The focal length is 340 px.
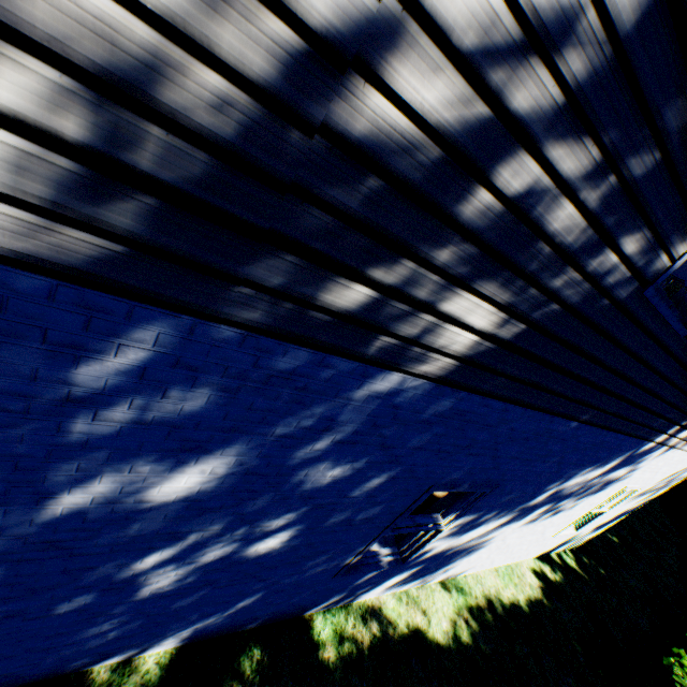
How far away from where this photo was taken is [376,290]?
52.3 inches

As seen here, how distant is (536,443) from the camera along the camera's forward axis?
2982mm

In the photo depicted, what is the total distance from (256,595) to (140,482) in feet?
6.99

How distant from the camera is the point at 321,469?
2.04 meters

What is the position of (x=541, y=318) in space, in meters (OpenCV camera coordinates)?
(1.05, -0.13, 1.82)

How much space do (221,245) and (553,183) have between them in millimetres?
1223

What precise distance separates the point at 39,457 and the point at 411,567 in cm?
424

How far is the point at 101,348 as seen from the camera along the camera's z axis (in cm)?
110

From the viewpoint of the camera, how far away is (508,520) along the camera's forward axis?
4.38m

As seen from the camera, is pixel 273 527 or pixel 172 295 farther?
pixel 273 527

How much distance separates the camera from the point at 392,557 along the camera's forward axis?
12.7 feet

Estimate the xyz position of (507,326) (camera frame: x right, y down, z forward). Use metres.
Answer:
(0.84, -0.09, 1.76)

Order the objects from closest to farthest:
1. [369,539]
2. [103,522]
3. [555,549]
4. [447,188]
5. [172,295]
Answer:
[172,295]
[447,188]
[103,522]
[369,539]
[555,549]

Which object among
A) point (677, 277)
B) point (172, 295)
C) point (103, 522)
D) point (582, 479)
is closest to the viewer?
point (172, 295)

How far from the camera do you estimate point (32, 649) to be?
224 cm

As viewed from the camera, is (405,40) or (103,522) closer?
(405,40)

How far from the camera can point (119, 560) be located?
1.92m

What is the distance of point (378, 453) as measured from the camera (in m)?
2.15

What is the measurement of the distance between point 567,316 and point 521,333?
11.7 inches

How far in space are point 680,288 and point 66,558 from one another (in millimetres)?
11500

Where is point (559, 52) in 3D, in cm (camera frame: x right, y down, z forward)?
(63, -85, 100)

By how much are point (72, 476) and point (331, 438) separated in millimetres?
1138

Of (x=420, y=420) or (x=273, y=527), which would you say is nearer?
(x=420, y=420)
